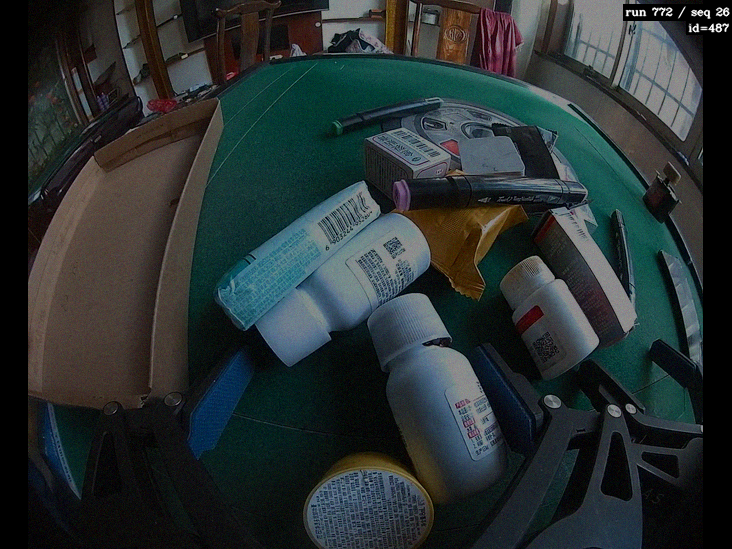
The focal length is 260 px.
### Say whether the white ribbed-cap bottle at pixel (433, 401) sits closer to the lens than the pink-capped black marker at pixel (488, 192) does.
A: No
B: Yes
B

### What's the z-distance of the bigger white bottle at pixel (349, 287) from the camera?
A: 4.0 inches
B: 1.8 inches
A

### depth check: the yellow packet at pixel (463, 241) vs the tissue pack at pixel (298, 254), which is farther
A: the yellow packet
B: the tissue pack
A

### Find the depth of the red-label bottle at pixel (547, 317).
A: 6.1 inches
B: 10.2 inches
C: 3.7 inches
C

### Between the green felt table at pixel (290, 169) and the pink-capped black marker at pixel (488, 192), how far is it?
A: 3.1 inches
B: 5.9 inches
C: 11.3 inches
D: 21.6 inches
B

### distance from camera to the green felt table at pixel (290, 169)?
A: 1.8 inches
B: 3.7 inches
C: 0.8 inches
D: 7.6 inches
D

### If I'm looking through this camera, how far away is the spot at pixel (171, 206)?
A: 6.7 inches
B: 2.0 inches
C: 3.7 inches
A

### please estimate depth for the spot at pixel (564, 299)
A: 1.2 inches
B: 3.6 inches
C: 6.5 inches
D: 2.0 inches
B

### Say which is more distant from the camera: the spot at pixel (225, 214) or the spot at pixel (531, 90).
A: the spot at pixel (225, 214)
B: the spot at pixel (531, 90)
B

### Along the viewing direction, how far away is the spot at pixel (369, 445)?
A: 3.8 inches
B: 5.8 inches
A

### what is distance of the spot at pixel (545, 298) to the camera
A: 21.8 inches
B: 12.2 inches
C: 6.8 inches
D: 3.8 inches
D

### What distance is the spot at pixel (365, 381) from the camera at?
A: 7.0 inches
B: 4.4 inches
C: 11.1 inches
B

